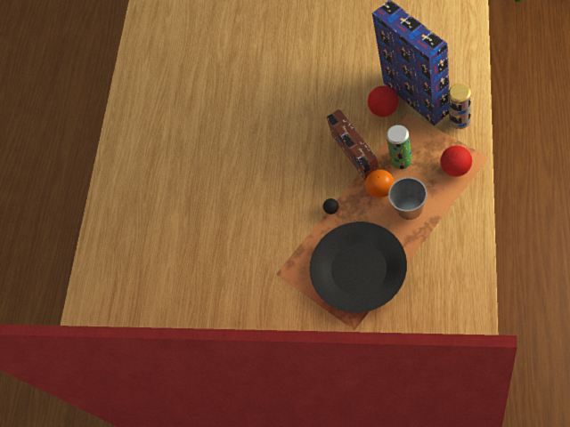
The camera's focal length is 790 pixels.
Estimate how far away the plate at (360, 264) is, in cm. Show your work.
Real span ≈ 22.9 cm
Opposite edges: (314, 288), (400, 245)
Span in pixels = √((400 − 314)² + (288 − 245)²) = 96 px
Distance = focal length × real span / span in pixels = 790 × 22.9 / 96 = 188.4 cm
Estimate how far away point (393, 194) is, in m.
1.90
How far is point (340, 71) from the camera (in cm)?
215.7
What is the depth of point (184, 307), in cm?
194.8
